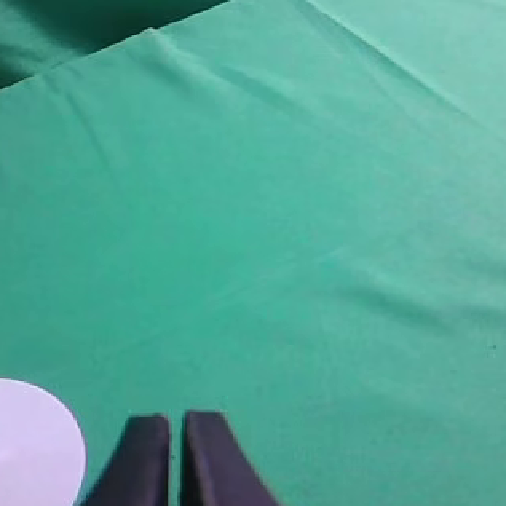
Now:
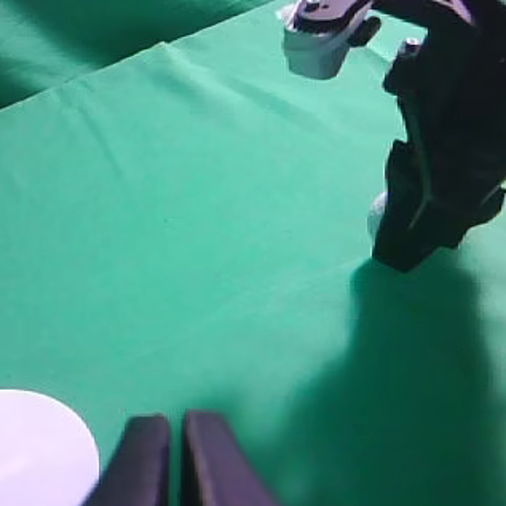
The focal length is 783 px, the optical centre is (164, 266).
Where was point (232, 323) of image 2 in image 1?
[219, 312]
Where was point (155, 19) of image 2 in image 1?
[143, 5]
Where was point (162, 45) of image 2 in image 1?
[149, 31]
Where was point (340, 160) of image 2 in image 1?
[329, 149]
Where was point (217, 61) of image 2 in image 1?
[205, 48]
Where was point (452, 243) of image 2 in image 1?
moved
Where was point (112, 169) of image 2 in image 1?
[99, 157]
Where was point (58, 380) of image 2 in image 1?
[44, 369]
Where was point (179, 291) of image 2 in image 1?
[166, 279]
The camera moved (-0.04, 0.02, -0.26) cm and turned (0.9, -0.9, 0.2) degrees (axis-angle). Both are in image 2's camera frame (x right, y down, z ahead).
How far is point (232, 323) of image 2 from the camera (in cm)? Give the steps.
Match in image 1: (219, 312)
Lens distortion: small
Without the rotation = (219, 312) rotated by (-0.9, 0.9, -0.2) degrees = (232, 324)
Parallax in y = 324 − 323 = 1 px, too small to triangulate
Estimated depth ≈ 43.6 cm
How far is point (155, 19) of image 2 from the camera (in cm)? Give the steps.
Match in image 1: (143, 5)
Lens distortion: small
Without the rotation = (143, 5) rotated by (-0.9, 0.9, -0.2) degrees = (154, 19)
Parallax in x = 154 − 155 = -1 px, too small to triangulate
Estimated depth ≈ 74.3 cm
